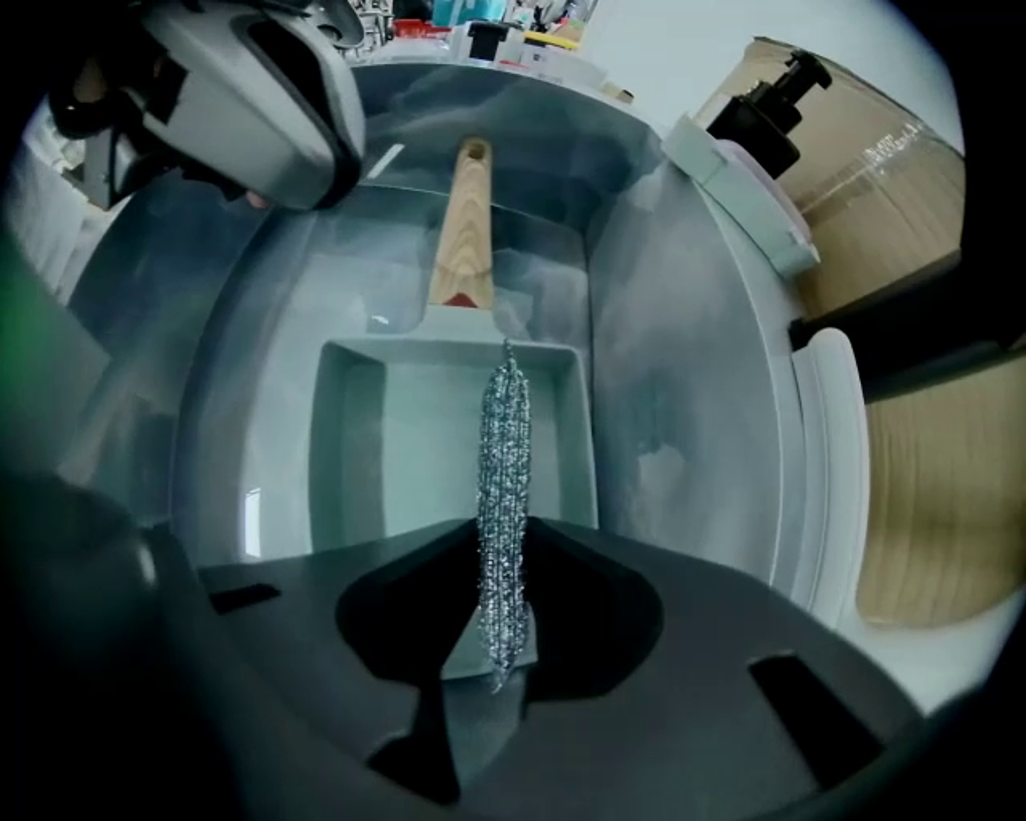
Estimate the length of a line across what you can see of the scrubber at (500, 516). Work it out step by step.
True size ≈ 2.1 cm
Endpoints: (476, 516), (526, 517)
Size in the image = √((526 - 476)² + (517 - 516)²) = 50 px
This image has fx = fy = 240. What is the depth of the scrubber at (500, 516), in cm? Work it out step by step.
Distance = focal length × true size / size in the image = 240 × 2.1 / 50 = 10.1 cm
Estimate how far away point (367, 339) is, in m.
0.121
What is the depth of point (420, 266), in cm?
17.7
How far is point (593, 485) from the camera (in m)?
0.142
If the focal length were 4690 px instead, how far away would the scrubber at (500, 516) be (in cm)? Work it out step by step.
Distance = focal length × true size / size in the image = 4690 × 2.1 / 50 = 197.0 cm
